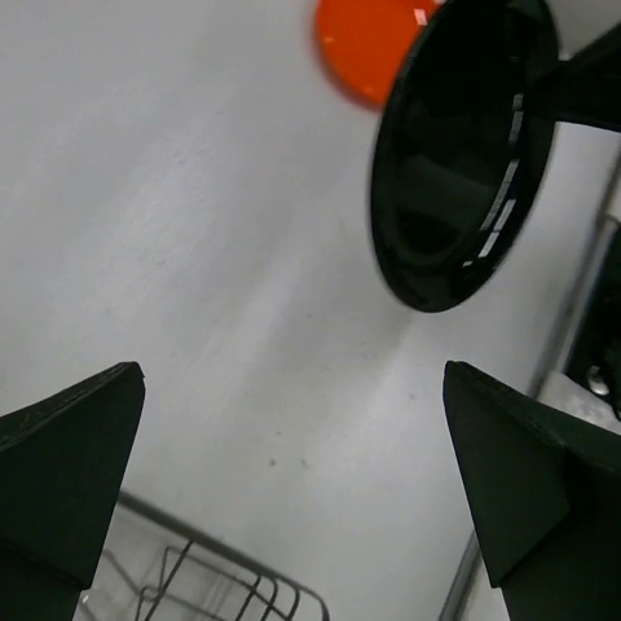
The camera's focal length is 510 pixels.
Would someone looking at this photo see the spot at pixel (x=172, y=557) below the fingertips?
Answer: Yes.
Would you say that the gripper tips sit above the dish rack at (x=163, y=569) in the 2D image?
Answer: Yes.
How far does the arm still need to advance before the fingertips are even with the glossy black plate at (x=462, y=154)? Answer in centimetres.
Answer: 14.0 centimetres along the approach axis.
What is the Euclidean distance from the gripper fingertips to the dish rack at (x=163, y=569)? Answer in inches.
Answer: Looks like 12.0 inches.
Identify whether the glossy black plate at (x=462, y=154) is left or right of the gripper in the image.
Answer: From what I can see, right.
